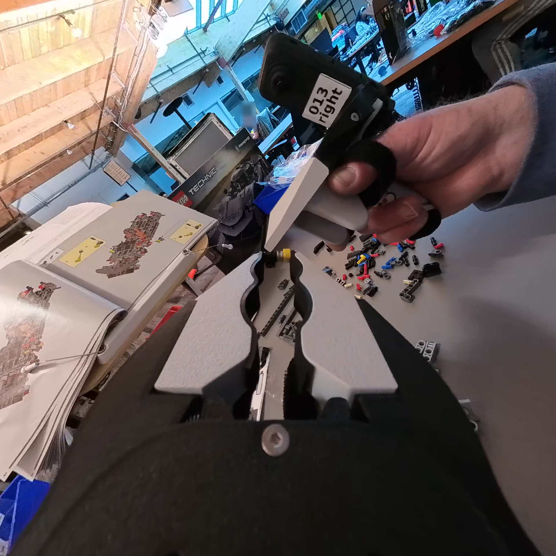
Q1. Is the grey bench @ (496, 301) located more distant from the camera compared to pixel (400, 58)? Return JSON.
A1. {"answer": false}

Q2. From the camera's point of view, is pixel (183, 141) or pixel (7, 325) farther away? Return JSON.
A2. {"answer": "pixel (183, 141)"}

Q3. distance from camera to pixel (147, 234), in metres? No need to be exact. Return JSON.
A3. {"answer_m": 0.44}

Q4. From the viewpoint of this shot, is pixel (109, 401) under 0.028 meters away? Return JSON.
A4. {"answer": false}

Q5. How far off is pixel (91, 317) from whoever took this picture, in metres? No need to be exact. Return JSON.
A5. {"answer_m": 0.32}

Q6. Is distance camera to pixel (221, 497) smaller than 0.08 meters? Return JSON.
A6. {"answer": true}

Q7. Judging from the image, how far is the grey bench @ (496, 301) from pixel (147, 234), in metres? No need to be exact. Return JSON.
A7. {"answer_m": 0.52}

